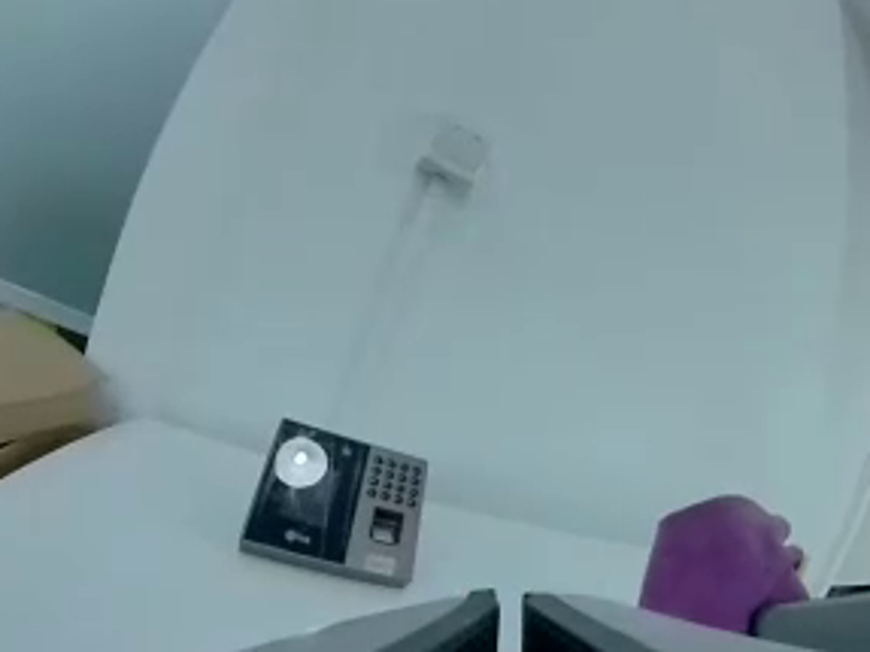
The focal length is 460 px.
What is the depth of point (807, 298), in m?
1.110
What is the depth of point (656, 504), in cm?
99.2
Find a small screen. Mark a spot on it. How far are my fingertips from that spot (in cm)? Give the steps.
Where the fingertips would meet: at (533, 595), depth ≈ 11.0 cm
Small screen: at (334, 501), depth ≈ 40.2 cm
Ahead = object depth - fingertip depth = 40.2 - 11.0 = 29.2 cm
Right of the fingertips ≈ -16.3 cm
Down from the fingertips ≈ 5.5 cm
Straight-line distance = √(ahead² + right² + down²) = √(29.2² + (-16.3)² + 5.5²) = 33.9 cm
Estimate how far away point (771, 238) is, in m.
0.984
